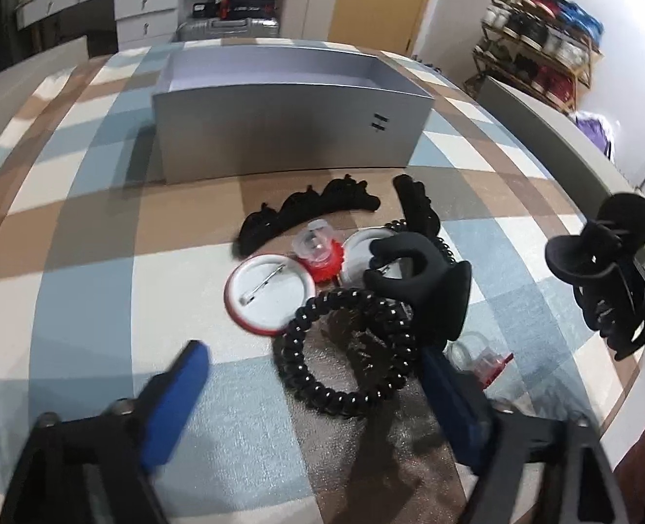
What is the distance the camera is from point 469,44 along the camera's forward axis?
4.892 ft

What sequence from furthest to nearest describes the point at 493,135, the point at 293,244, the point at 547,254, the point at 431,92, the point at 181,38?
the point at 181,38 → the point at 431,92 → the point at 493,135 → the point at 293,244 → the point at 547,254

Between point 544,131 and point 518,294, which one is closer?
point 518,294

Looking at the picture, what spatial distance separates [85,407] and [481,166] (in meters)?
0.359

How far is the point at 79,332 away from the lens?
0.105 m

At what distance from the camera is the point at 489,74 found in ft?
4.241

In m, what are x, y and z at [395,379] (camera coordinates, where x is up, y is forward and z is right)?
(-0.047, 0.111, 0.029)

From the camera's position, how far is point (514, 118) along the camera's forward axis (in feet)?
1.296

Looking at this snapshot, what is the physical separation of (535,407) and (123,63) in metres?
0.605

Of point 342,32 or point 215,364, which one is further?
point 342,32

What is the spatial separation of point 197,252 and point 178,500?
0.118 metres

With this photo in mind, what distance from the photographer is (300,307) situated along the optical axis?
126 mm

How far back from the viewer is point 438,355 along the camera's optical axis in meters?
0.099

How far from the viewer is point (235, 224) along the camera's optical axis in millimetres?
161

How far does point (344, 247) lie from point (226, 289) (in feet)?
0.206

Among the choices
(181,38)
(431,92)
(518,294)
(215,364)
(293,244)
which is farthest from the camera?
(181,38)

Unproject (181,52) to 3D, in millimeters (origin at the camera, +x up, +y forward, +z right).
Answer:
(163, 172, -107)

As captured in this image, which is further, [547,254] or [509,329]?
[509,329]

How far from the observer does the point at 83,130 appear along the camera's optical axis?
19.6 centimetres

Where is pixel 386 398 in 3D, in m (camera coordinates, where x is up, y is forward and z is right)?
(-0.055, 0.112, 0.026)

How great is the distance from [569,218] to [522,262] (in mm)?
166

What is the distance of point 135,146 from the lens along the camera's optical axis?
189 mm

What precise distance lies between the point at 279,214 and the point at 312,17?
5.447 ft
